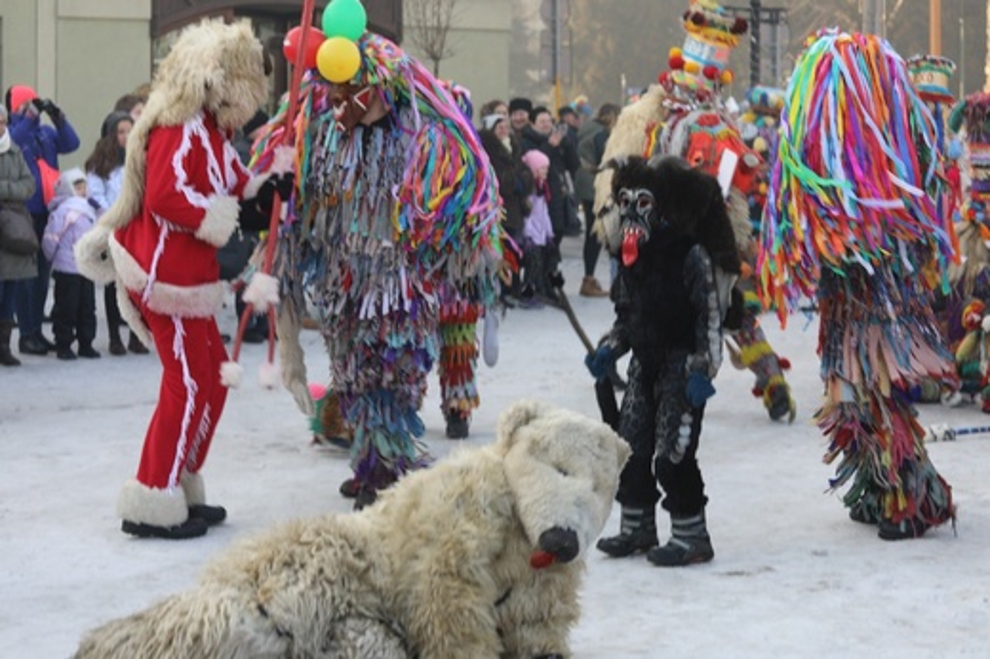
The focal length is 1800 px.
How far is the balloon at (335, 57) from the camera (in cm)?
712.1
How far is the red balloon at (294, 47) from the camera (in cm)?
720.3
